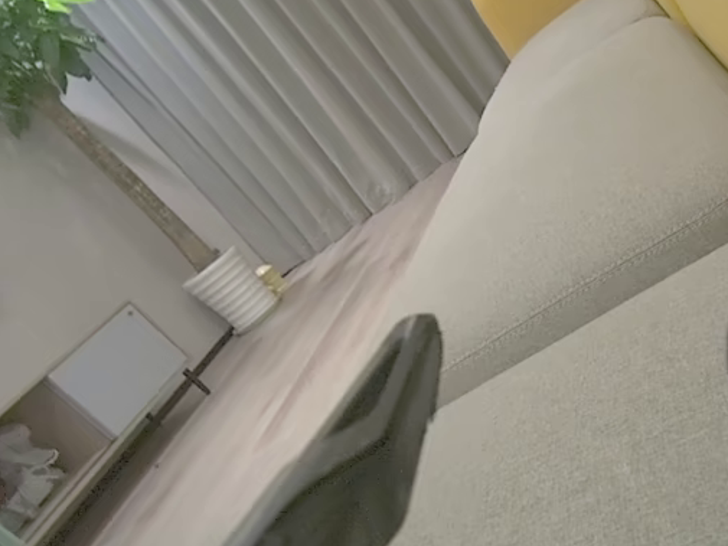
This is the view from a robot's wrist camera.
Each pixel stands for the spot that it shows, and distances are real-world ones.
How far do you reckon point 676,66 is from point 356,208? No need to be exact.
Answer: About 3.5 m.
How far away from the viewer does point 165,515 sit? No need to be exact.
Answer: About 2.3 m.
What's the distance to point 15,366 from the camera position? No need to be exact.
Answer: About 3.2 m.
Tell me the distance between the camera and point 721,163. No need to be exact.
Answer: About 0.6 m.
From where this photo was taken, how far away is point 676,66? No need to be exact.
Answer: About 1.0 m.
Roughly how far is point 165,515 from point 114,64 in the actual scene? No need to be exact.
Answer: About 3.0 m.
Now find how far point 15,366 is from point 222,347. No need to be exact.
Answer: About 1.0 m.
Estimate how far from the lens point 114,64 is. No need to be exact.
Answer: About 4.5 m.
